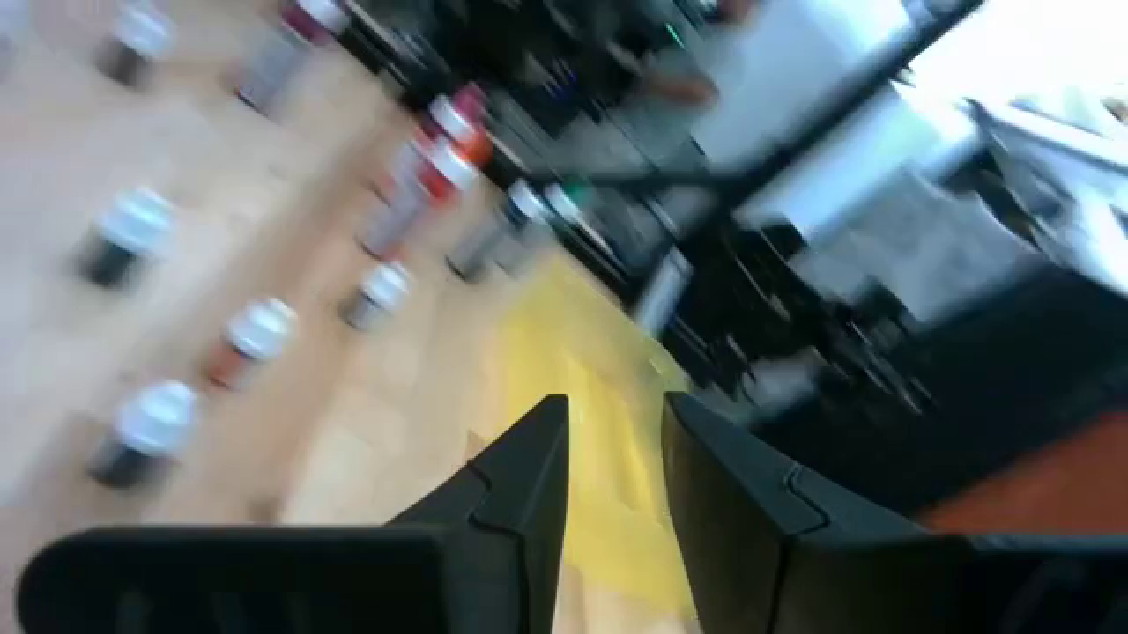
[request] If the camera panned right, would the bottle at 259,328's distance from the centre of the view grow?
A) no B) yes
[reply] B
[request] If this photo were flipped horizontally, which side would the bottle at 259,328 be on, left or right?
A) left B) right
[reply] B
